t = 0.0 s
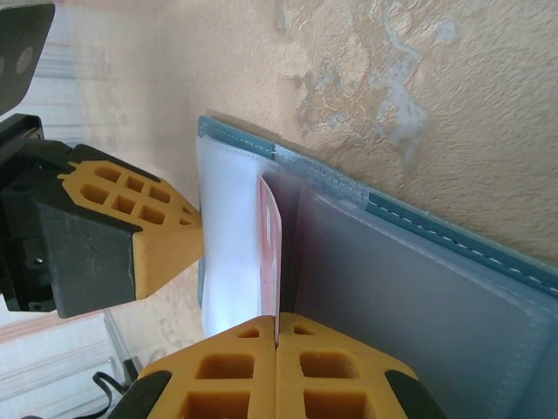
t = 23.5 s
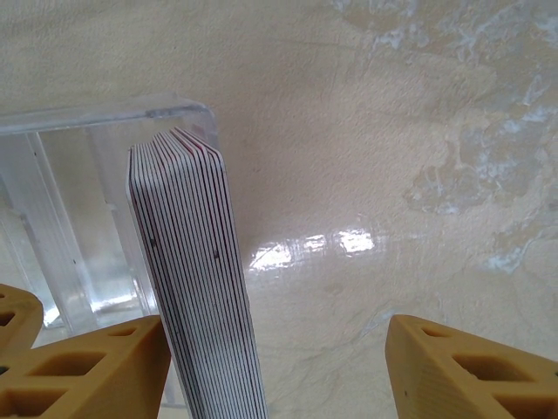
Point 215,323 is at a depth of 3.2 inches.
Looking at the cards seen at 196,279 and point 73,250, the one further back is point 73,250.
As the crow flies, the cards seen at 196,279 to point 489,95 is 5.5 inches.
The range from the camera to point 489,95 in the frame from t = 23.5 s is 5.6 inches.
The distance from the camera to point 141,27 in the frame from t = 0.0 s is 8.3 inches.
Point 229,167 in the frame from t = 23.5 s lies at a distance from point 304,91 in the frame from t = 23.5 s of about 1.8 inches.
